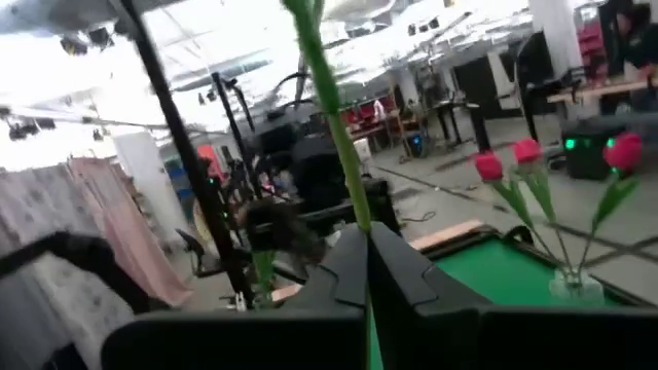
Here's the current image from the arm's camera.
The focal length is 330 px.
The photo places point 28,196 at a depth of 2.7 m.
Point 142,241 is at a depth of 3.7 m.
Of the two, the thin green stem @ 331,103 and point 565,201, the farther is point 565,201.
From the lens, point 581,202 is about 3.0 m away.
